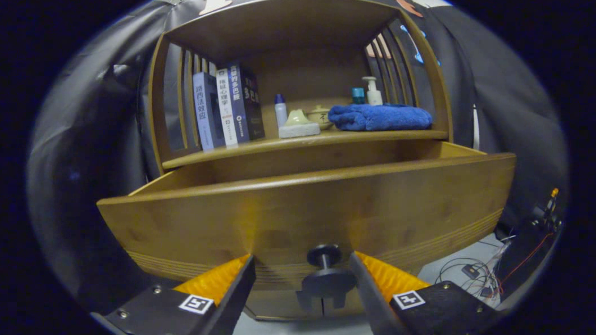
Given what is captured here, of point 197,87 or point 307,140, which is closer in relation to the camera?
point 307,140

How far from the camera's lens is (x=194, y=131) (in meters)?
0.416

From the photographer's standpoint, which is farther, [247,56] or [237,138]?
[247,56]

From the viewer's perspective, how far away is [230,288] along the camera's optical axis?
79mm

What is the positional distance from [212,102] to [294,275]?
0.489 m

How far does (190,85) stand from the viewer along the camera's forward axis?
1.256 ft

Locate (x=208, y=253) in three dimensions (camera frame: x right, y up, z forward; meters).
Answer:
(-0.083, -0.087, 0.136)

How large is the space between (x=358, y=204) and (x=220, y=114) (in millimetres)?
446

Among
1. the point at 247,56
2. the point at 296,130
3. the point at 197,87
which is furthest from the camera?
the point at 247,56

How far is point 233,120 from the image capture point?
444mm

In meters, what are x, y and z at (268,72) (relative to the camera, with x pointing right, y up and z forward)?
(-0.104, 0.383, 0.564)

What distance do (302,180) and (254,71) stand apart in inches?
24.45

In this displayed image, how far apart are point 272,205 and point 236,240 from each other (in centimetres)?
4.9

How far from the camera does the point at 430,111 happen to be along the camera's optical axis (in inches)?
11.44

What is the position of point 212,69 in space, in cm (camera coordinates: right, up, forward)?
(-30.8, 42.0, 53.5)

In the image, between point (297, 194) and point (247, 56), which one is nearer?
point (297, 194)

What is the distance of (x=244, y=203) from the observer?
123 millimetres

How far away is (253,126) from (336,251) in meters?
0.449

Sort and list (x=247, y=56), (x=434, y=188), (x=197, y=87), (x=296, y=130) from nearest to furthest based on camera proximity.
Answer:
(x=434, y=188) < (x=296, y=130) < (x=197, y=87) < (x=247, y=56)

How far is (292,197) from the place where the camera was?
0.121 meters

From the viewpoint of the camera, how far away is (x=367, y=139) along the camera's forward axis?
0.260m

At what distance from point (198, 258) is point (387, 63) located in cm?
61.9

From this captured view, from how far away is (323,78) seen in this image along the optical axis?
56.6 centimetres
